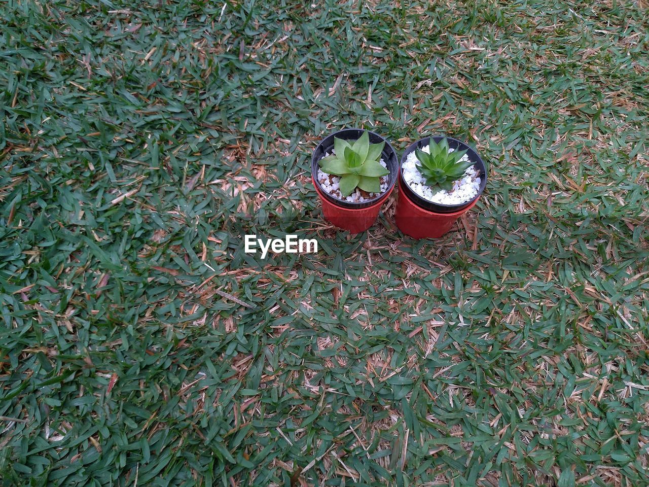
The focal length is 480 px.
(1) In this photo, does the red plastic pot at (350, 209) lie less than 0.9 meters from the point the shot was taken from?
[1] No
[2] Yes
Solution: 2
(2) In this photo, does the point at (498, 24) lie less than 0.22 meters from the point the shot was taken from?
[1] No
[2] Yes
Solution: 1
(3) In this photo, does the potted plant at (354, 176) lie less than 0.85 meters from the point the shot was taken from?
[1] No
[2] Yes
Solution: 2
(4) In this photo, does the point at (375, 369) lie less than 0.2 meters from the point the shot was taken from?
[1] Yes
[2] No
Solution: 2
